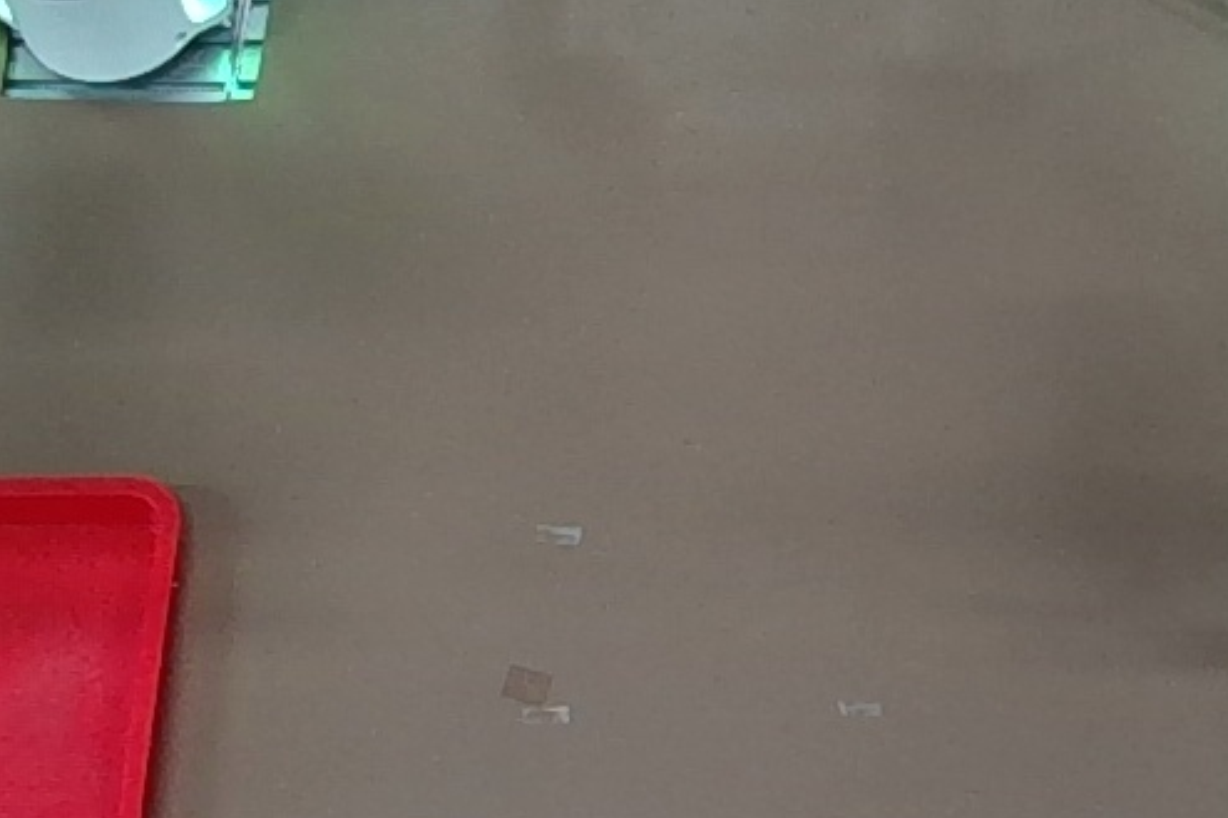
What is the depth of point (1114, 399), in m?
1.19
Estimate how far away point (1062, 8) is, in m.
1.29
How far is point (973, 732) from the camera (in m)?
1.10
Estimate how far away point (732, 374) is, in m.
1.19
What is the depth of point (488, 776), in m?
1.09
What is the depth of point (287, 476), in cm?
116.5
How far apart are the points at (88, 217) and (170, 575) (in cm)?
31.7
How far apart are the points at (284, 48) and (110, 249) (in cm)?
21.4
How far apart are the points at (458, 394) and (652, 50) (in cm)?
32.4
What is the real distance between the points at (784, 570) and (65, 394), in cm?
54.4
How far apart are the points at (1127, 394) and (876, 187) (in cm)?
24.7
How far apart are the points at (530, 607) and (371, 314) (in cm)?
26.6
